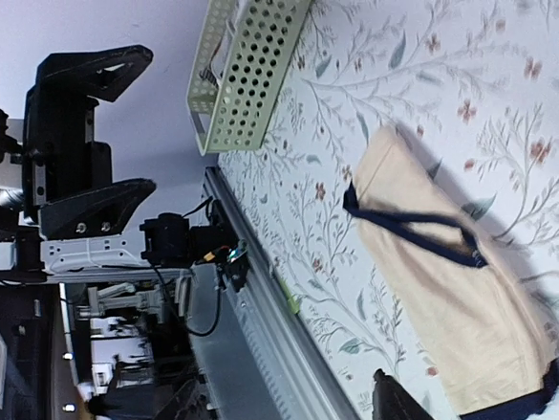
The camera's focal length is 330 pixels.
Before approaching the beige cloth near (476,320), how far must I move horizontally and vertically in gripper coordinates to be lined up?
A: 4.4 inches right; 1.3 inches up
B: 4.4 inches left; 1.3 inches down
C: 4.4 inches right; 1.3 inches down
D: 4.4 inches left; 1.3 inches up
C
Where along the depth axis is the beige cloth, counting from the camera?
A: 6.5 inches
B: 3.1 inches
A
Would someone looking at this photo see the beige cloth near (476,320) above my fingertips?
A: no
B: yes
B
